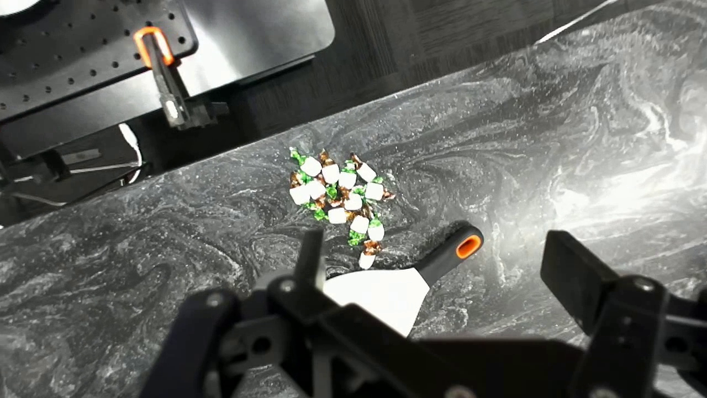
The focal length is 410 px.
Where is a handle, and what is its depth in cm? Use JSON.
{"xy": [462, 244], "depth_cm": 53.8}
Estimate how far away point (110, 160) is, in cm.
139.3
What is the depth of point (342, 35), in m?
1.403
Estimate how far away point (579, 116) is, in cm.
53.8
